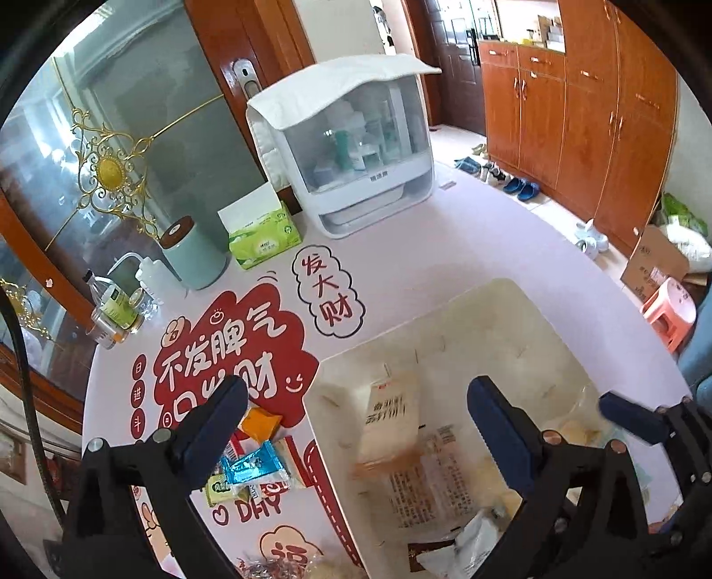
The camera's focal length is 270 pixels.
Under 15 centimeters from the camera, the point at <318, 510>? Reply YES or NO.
NO
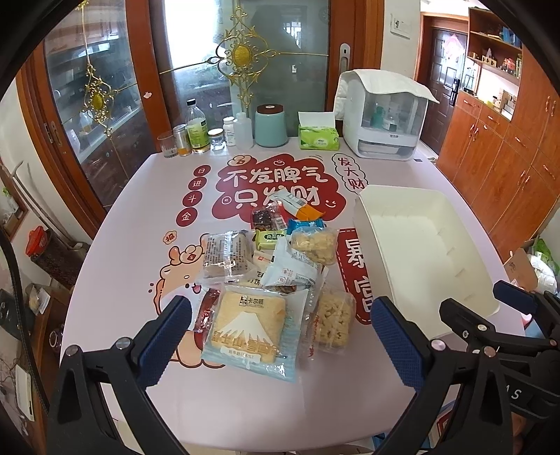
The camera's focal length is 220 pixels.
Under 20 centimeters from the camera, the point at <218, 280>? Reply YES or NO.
NO
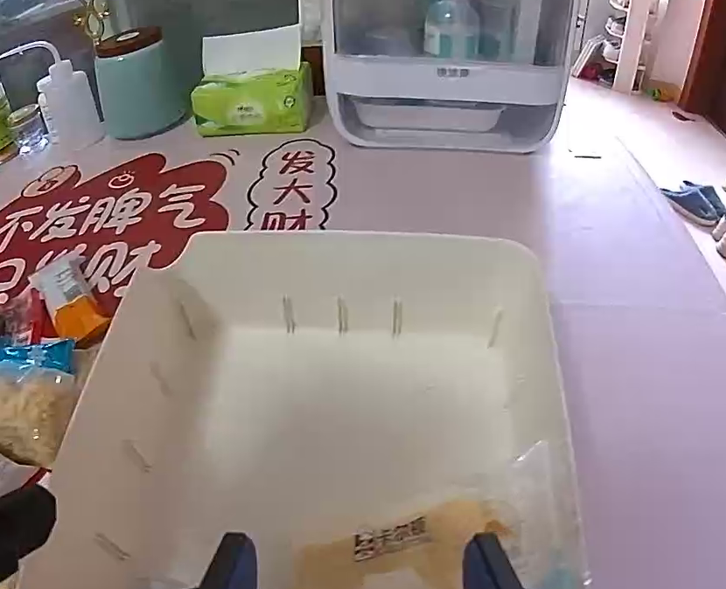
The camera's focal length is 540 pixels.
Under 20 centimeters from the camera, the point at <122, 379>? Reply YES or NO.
NO
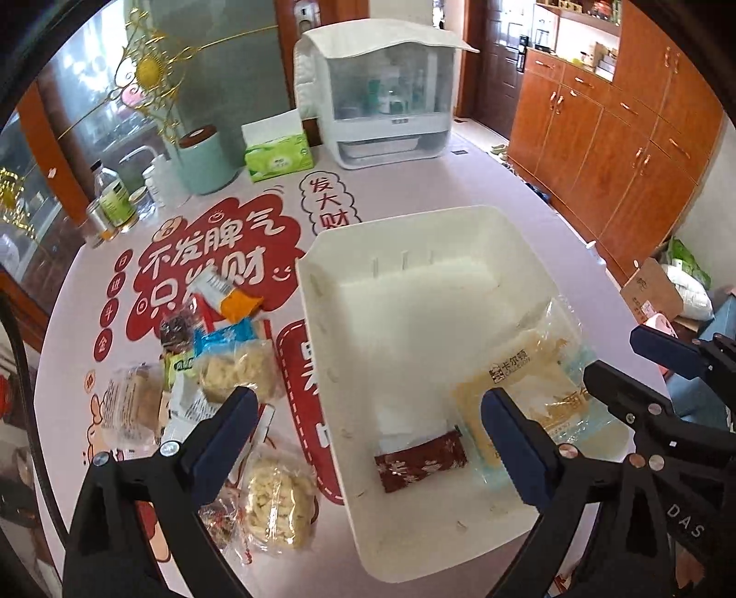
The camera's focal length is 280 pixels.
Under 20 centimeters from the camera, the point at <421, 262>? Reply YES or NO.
NO
